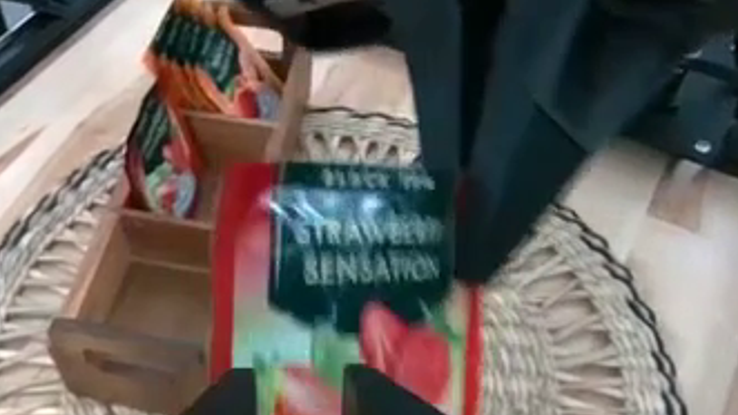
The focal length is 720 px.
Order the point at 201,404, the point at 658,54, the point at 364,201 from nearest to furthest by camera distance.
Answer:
1. the point at 201,404
2. the point at 364,201
3. the point at 658,54

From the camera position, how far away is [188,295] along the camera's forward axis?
374 mm

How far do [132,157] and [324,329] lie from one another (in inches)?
9.59

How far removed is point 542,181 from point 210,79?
288mm

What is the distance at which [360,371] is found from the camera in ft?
0.337

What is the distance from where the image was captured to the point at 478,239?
14.5 centimetres

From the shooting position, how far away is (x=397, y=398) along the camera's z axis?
9.2 centimetres

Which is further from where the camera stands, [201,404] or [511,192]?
[511,192]

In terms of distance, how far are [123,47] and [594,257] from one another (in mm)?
344

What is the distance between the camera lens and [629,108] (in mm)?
161

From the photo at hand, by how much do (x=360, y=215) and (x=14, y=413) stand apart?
274mm

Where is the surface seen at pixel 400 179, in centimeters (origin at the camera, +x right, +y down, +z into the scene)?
(0.5, -0.5, 14.3)

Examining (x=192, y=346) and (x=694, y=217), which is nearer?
(x=192, y=346)

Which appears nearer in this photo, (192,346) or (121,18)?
(192,346)

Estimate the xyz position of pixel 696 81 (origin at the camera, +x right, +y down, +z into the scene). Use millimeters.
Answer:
(202, -77, 505)

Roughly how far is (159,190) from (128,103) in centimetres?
13.7

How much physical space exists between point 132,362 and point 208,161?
15.4 cm

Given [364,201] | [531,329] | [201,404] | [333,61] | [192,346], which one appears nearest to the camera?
[201,404]

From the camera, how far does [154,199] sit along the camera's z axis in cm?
36.4

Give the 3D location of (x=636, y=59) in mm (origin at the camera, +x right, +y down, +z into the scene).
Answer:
(53, -29, 161)

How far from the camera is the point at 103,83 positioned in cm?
48.8

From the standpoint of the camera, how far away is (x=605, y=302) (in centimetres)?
41.6

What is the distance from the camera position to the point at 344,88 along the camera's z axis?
1.664 feet
